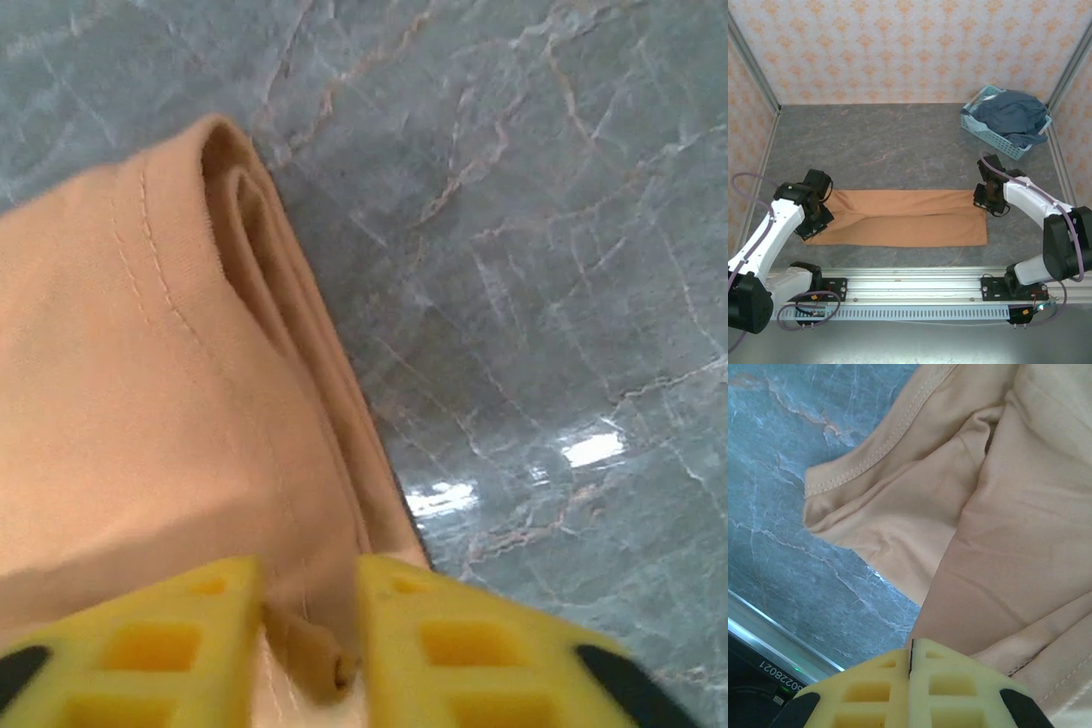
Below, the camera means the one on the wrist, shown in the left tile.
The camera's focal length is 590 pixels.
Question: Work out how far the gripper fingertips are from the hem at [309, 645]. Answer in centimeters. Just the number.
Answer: 1.7

